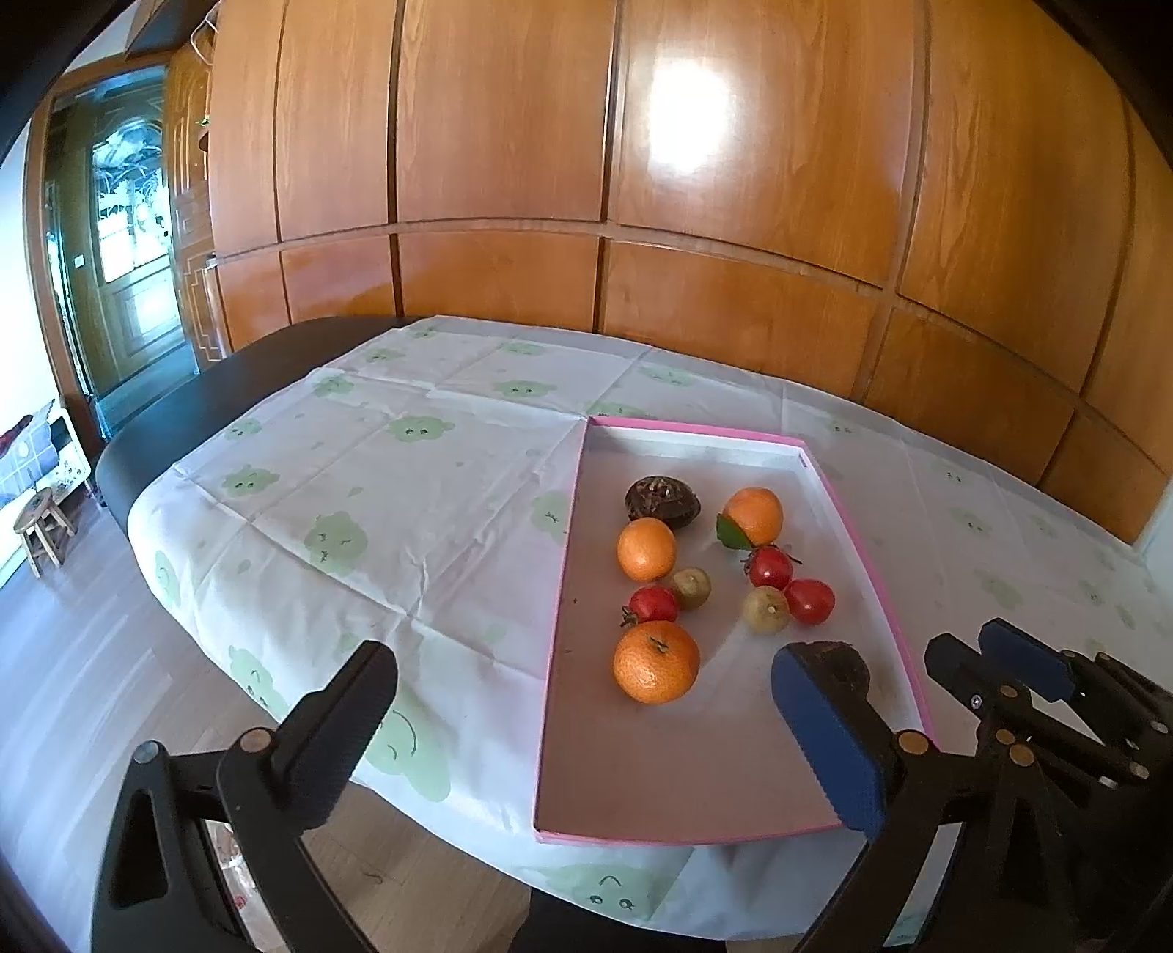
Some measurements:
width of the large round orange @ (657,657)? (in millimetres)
About 39 millimetres
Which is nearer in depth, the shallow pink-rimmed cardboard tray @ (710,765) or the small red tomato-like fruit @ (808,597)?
The shallow pink-rimmed cardboard tray
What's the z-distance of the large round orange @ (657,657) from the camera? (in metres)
About 0.188 metres
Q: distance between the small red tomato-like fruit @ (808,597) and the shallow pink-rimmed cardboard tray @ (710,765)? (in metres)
About 0.112 metres
